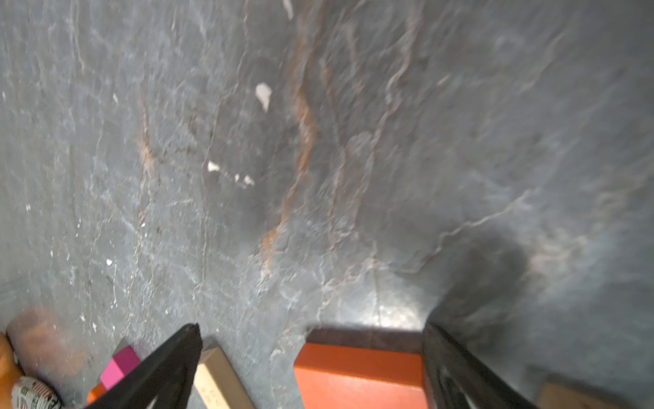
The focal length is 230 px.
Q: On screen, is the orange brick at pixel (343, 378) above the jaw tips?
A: no
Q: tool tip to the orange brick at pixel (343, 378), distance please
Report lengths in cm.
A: 2.5 cm
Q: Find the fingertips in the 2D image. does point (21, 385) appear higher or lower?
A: lower
